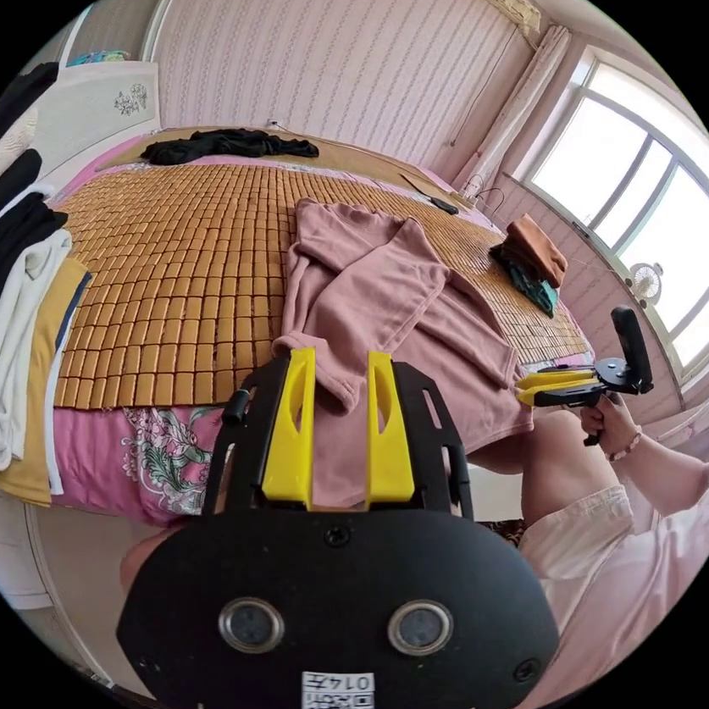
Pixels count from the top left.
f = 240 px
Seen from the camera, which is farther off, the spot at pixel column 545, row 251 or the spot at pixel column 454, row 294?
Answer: spot at pixel column 545, row 251
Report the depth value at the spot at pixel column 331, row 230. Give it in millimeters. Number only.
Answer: 430
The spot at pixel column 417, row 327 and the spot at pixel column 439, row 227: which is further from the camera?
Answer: spot at pixel column 439, row 227
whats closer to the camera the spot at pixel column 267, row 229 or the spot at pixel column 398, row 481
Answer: spot at pixel column 398, row 481
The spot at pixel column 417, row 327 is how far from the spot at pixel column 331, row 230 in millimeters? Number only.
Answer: 253
